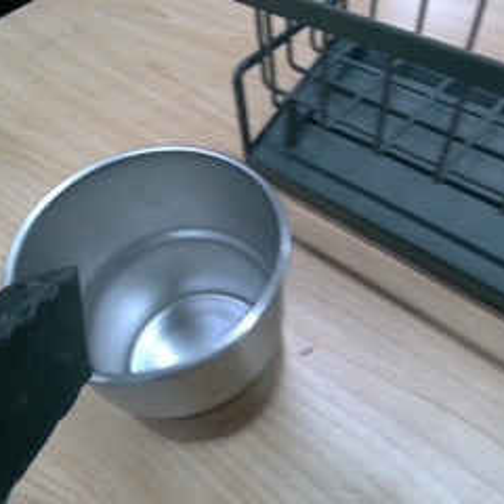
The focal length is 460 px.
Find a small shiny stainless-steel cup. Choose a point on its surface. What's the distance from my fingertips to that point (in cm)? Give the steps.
Where the fingertips would meet: pixel (306, 278), depth: about 11.2 cm
Small shiny stainless-steel cup: pixel (166, 225), depth: about 17.1 cm
Forward = object depth - fingertip depth = 17.1 - 11.2 = 5.9 cm
Right of the fingertips: about -4.7 cm
Down from the fingertips: about -1.6 cm
Total distance = sqrt(forward^2 + right^2 + down^2) = sqrt(5.9^2 + (-4.7)^2 + (-1.6)^2) = 7.7 cm
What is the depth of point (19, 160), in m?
0.28
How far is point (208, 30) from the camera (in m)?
0.34
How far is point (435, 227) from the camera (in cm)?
20.2
